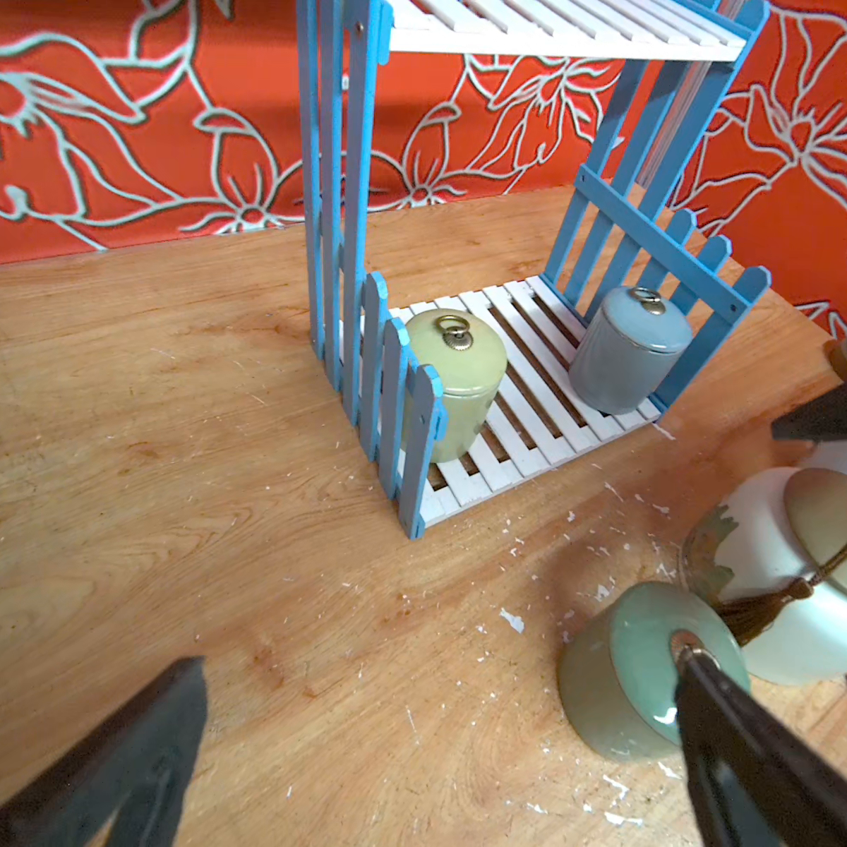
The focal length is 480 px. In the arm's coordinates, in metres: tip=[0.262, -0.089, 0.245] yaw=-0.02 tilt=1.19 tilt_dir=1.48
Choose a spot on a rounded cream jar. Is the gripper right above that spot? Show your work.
Rounded cream jar: pixel (813, 586)
Where the gripper would land: (364, 789)
Error right in the picture: about 0.258 m
Error up in the picture: about 0.088 m
Picture right, in the arm's axes = (cos(yaw), sin(yaw)) = (cos(-0.02), sin(-0.02)) = (1.000, -0.020)
Picture up, in the arm's axes = (-sin(yaw), cos(yaw)) = (0.020, 1.000)
Move = error right * picture right + error up * picture up = 0.258 * (1.000, -0.020) + 0.088 * (0.020, 1.000) = (0.260, 0.083) m
Target = tip + move = (0.262, -0.089) + (0.260, 0.083) = (0.522, -0.006) m
Length of the move = sqrt(0.260^2 + 0.083^2) = 0.273 m
Lined up (within 0.02 m)? 0.273 >= 0.02, so no
